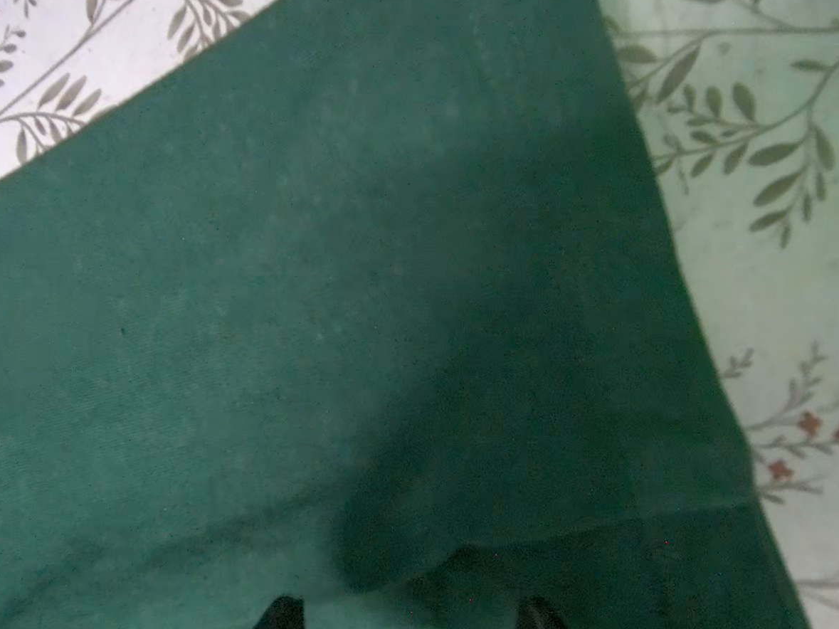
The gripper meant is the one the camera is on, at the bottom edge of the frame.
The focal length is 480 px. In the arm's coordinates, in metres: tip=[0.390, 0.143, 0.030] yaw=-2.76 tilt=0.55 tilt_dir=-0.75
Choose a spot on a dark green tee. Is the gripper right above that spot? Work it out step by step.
Dark green tee: at (300, 341)
Spot straight below the gripper: (427, 583)
Offset right in the picture ~ -0.029 m
Offset up in the picture ~ 0.053 m
Picture right, in the arm's axes = (cos(yaw), sin(yaw)) = (cos(-2.76), sin(-2.76)) = (-0.928, -0.372)
Picture up, in the arm's axes = (-sin(yaw), cos(yaw)) = (0.372, -0.928)
Move = offset right * picture right + offset up * picture up = -0.029 * (-0.928, -0.372) + 0.053 * (0.372, -0.928) = (0.047, -0.038) m
New position = tip + move = (0.390, 0.143) + (0.047, -0.038) = (0.437, 0.105) m
Distance to move = sqrt(0.047**2 + (-0.038)**2) = 0.060 m
Lined up (within 0.02 m)? 0.060 >= 0.02, so no
